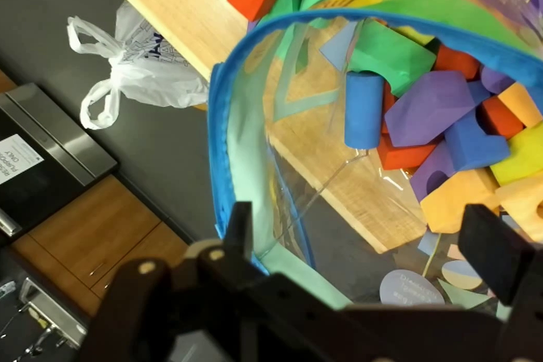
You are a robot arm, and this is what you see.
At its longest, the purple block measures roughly 84 mm.
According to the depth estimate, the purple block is 318 mm from the camera.
